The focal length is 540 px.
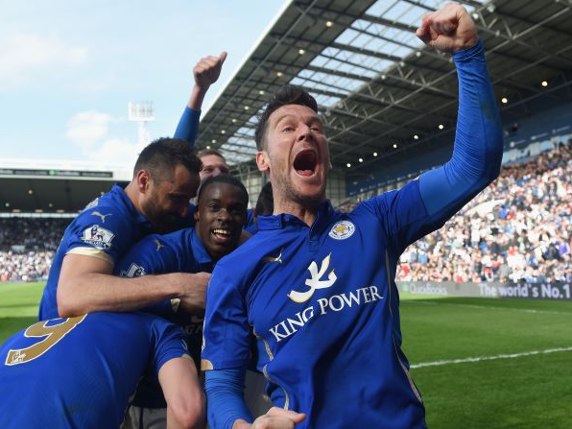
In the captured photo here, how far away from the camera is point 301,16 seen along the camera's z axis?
22.0m

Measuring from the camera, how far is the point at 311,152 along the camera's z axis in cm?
202

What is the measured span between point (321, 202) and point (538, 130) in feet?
106

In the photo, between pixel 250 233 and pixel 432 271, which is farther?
pixel 432 271

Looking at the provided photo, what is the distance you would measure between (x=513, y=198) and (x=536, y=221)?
3.09 metres

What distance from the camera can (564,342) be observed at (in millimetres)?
8821

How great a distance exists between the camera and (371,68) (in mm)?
26896

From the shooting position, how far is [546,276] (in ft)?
63.8

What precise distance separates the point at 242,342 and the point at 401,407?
563mm

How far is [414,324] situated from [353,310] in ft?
35.3

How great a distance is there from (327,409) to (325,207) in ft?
2.28

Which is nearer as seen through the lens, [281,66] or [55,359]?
[55,359]

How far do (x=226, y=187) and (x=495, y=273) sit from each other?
853 inches

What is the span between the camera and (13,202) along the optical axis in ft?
182

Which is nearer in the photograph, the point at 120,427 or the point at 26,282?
the point at 120,427

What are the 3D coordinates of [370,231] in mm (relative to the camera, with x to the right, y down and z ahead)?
(304, 62, 1923)

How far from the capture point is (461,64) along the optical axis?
1809 mm

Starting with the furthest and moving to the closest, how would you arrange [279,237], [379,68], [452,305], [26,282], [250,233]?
[26,282] > [379,68] > [452,305] > [250,233] > [279,237]

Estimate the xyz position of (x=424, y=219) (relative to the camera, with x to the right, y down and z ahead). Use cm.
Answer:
(51, 2, 196)

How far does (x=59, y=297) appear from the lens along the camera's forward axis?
2373 millimetres

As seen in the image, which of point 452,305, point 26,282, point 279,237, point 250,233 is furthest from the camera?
point 26,282

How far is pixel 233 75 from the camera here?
95.5 ft

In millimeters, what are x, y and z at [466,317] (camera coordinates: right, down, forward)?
(4493, 2550, 13260)
